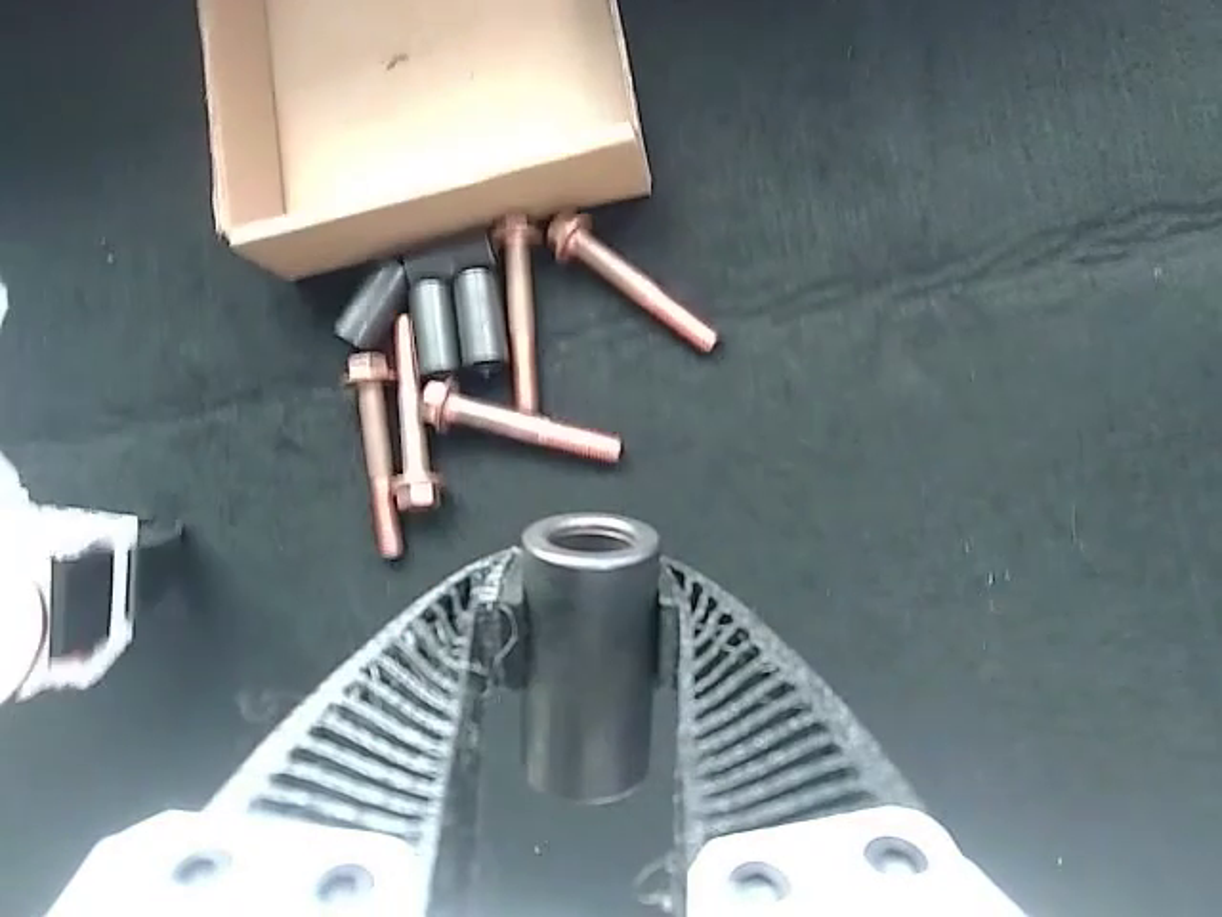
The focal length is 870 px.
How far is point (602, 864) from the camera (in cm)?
29.4
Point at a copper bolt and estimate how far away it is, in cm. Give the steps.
Pixel: (569, 237)
Opposite edges: (555, 220), (696, 349)
Size in the image = √((696 − 555)² + (349 − 220)²) = 191 px
Physical size ≈ 7.3 cm
Depth = focal length × physical size ÷ size in the image = 870 × 7.3 ÷ 191 = 33.3 cm
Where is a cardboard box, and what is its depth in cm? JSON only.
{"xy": [384, 125], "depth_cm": 37.0}
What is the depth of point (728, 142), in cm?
33.8
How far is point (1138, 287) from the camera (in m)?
0.296
